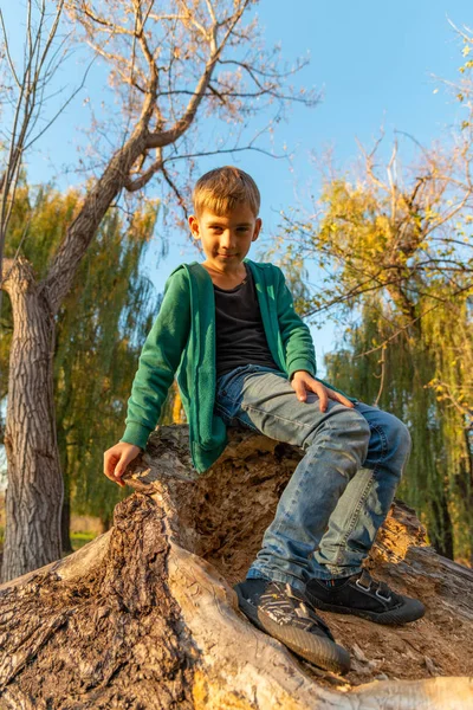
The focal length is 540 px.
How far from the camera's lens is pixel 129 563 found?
5.03 ft

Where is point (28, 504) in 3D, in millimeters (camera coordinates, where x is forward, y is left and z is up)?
(4434, 1717, -1238)

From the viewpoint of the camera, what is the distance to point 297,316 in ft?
6.73

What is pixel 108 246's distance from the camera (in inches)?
338

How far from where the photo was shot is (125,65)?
665cm

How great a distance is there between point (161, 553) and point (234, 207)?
1.11 meters

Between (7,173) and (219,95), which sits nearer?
(7,173)

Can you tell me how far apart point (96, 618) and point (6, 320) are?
7.95 m

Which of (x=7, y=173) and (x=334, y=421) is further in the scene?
(x=7, y=173)

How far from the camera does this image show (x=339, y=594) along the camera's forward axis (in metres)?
1.71

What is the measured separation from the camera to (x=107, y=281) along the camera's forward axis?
8.38m

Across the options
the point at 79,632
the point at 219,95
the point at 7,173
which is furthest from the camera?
the point at 219,95

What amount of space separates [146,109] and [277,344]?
516 cm

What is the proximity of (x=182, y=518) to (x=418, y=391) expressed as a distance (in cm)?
671

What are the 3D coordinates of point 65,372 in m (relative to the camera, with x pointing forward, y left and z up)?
(8.27, 2.64, -0.26)

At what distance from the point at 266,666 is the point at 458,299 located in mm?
6794

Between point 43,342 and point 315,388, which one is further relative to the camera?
point 43,342

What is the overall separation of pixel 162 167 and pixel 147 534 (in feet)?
20.7

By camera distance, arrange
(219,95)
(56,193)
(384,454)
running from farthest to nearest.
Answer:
(56,193) → (219,95) → (384,454)

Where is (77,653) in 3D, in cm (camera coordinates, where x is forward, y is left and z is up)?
(141, 42, -78)

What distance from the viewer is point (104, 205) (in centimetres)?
563

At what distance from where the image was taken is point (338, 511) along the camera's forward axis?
1.77m

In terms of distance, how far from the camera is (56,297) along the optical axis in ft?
17.1
